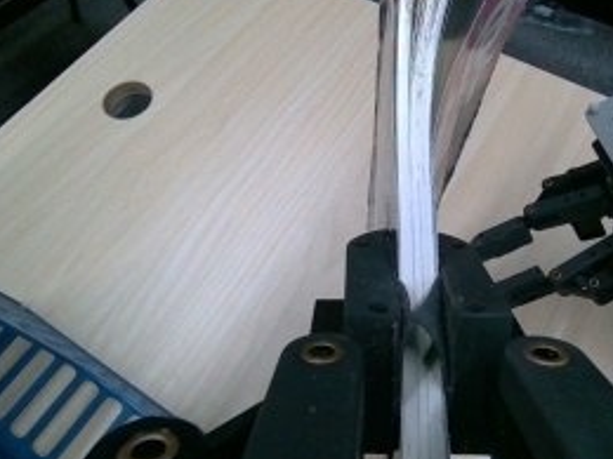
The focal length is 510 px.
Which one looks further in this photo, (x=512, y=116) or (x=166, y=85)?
(x=166, y=85)

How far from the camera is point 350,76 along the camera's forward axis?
1.724 ft

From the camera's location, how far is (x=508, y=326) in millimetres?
74

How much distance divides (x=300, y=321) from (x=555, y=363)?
0.349 metres

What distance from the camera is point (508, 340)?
7.5 centimetres

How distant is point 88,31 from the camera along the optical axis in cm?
156.4

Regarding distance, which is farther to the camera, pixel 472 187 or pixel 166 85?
pixel 166 85

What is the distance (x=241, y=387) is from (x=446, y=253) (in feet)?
1.059

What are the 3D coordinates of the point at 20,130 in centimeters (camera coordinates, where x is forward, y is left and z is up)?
(53.9, 27.9, 9.7)

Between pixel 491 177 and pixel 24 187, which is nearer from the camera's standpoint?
pixel 491 177

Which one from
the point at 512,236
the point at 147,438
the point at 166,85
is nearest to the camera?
the point at 147,438

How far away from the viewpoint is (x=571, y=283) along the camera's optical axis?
0.283 metres

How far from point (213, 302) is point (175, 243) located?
0.067 metres

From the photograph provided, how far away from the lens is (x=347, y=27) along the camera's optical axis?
559mm

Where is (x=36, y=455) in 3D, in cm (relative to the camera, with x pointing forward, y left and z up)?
(38.5, 19.4, -16.4)

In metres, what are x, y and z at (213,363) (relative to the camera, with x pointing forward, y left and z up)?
(0.401, 0.071, -0.104)

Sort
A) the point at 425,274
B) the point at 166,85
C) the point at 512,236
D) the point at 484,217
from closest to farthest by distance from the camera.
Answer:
the point at 425,274 < the point at 512,236 < the point at 484,217 < the point at 166,85

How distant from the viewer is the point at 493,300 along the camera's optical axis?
79mm

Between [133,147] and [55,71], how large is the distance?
3.808ft

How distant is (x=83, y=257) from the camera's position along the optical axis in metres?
0.460

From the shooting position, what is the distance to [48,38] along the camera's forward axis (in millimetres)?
1565

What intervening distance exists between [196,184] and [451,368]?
1.403 ft

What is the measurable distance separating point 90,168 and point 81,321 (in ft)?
0.499
